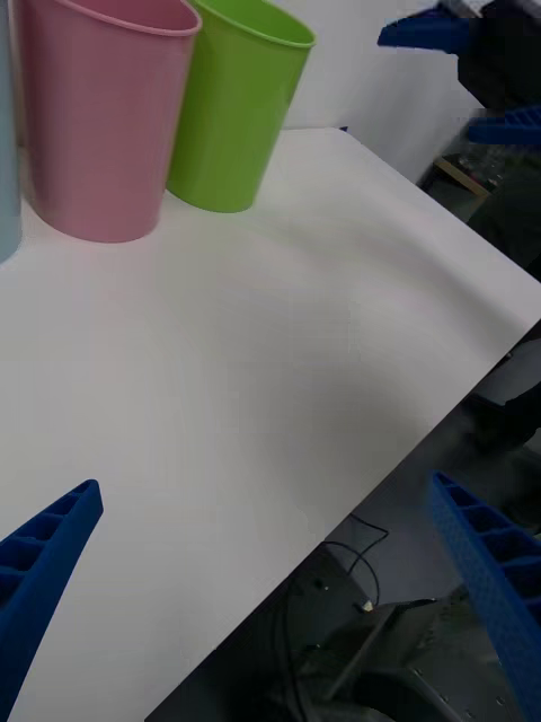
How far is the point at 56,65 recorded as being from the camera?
14.83 inches

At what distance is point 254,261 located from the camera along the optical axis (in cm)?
59.3

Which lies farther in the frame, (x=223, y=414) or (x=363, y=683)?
(x=363, y=683)

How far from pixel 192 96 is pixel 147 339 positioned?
11.90 inches

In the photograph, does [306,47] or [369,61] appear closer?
[306,47]

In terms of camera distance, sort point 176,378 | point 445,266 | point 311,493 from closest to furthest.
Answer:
1. point 311,493
2. point 176,378
3. point 445,266

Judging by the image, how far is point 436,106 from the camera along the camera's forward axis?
121.0 cm

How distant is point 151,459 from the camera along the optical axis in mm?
371

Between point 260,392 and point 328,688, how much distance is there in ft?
1.314

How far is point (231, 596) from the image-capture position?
322mm

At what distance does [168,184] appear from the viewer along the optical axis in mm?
621

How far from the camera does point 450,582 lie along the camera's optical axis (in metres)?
1.260

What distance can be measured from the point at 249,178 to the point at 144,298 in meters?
0.248

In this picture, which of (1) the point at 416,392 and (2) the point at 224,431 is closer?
(2) the point at 224,431

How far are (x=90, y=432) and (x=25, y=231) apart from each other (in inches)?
10.52

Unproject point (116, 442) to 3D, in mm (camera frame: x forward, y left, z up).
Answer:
(371, 128, -67)

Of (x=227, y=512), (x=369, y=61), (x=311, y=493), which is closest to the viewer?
(x=227, y=512)

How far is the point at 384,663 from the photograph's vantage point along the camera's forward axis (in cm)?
48.7

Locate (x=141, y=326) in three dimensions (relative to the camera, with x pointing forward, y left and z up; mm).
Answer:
(459, 132, 38)

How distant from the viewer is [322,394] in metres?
0.482

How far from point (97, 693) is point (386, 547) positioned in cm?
115.0

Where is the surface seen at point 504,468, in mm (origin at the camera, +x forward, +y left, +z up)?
(1630, -871, -390)

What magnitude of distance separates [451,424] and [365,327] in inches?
51.06
